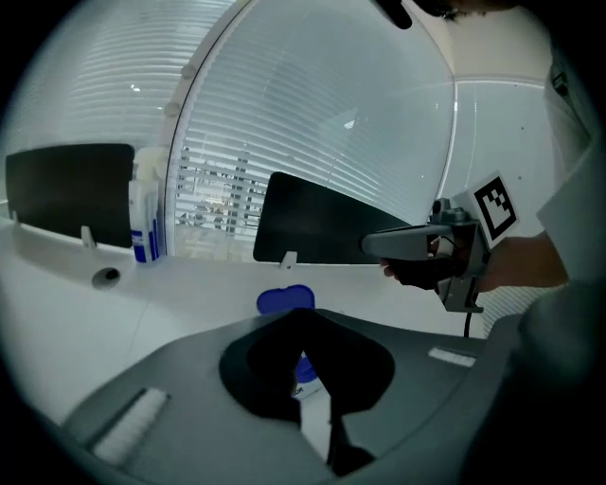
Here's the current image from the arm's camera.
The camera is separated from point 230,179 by 0.293 meters.
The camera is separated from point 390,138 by 0.403 meters.
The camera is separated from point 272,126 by 0.277 meters.
